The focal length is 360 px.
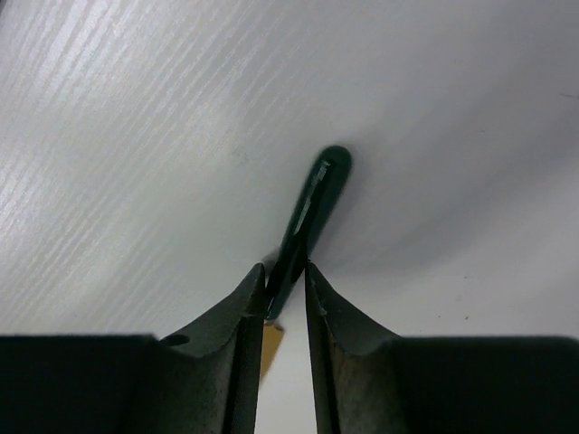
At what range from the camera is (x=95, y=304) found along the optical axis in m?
0.161

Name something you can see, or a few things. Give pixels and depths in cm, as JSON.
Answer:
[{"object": "knife", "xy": [311, 203], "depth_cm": 12.4}]

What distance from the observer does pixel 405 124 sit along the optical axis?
4.53 inches

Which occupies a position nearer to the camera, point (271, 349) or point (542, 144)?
point (542, 144)

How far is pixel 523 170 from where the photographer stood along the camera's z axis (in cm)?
12.2

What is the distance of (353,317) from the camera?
8.6cm

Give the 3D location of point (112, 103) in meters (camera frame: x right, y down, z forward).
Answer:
(-0.057, -0.037, 0.115)

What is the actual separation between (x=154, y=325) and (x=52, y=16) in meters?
0.128

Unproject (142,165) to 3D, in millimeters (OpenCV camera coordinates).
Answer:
(-52, -19, 126)

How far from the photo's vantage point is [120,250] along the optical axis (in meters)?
0.145

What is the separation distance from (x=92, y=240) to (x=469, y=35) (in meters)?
0.152

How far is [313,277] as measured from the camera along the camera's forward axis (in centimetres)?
11.9

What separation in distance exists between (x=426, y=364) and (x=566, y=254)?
0.139 meters

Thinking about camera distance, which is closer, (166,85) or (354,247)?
(166,85)

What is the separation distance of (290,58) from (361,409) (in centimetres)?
9.4

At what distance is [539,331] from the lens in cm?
16.1

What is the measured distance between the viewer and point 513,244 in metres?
0.137

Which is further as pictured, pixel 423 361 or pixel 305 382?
pixel 305 382
